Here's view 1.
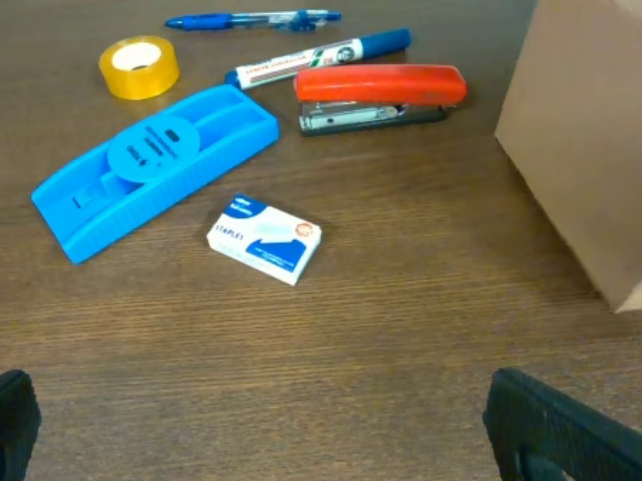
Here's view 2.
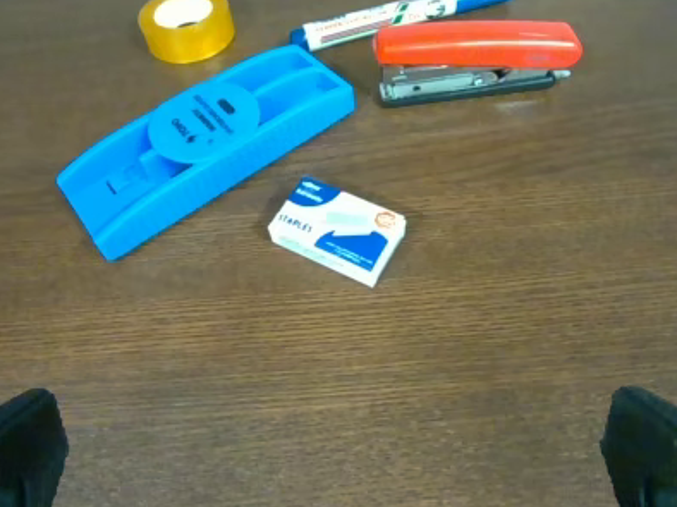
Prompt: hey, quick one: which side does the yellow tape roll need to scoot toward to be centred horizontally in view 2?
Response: right

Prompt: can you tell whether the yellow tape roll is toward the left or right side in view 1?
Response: left

